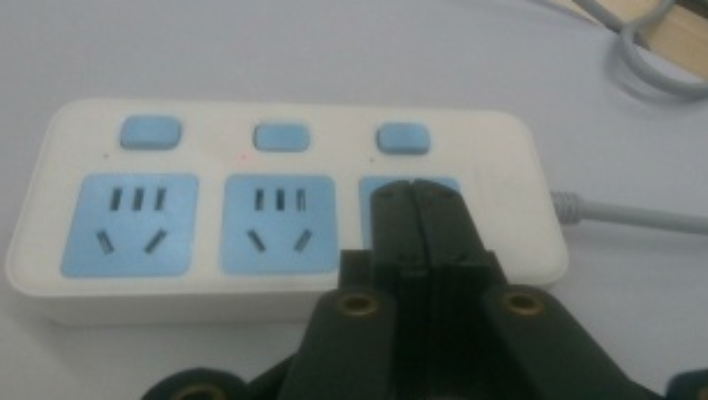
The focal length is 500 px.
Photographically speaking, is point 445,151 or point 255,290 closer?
point 255,290

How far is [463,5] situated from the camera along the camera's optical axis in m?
0.272

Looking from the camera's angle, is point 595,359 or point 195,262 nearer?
point 595,359

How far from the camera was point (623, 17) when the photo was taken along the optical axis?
31.6 cm

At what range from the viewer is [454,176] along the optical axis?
172mm

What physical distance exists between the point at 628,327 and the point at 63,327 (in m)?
0.195

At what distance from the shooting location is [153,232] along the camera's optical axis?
0.485 ft

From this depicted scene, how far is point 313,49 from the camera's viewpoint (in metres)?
0.239

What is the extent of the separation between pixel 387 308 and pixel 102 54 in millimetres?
203

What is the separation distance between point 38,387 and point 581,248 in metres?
0.194

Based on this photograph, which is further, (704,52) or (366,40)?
(704,52)

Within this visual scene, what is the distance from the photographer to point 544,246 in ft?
0.535

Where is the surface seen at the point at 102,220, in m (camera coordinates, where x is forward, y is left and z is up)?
(0.148, 0.073, -0.006)

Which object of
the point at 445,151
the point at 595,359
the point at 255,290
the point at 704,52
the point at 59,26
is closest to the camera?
the point at 595,359

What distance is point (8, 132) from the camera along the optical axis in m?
0.193

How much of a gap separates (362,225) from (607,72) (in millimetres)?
183

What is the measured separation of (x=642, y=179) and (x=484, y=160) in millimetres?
96

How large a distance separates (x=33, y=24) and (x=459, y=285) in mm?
232

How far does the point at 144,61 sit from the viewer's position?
0.221 meters

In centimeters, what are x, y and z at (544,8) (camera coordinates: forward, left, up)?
(28.1, -10.9, 11.0)

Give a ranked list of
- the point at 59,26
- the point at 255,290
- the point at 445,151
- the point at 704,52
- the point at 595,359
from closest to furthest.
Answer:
the point at 595,359, the point at 255,290, the point at 445,151, the point at 59,26, the point at 704,52

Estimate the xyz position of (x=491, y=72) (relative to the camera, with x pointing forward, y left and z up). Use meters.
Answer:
(0.248, -0.069, 0.064)

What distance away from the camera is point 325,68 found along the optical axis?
9.20 inches
